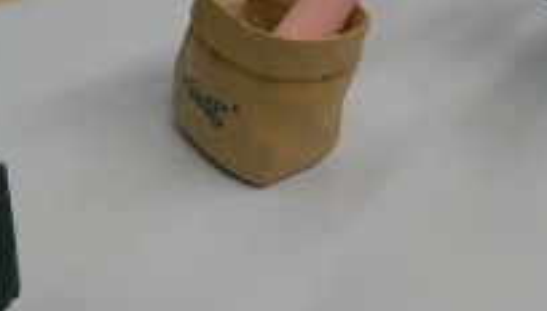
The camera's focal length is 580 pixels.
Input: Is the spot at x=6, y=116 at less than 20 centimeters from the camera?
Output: Nope.
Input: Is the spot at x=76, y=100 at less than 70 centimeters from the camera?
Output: Yep.
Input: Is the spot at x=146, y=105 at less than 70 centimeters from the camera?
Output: Yep.
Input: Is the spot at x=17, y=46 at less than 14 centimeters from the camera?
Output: Nope.
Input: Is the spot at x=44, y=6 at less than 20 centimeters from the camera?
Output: Nope.
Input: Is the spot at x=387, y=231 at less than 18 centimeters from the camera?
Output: Nope.
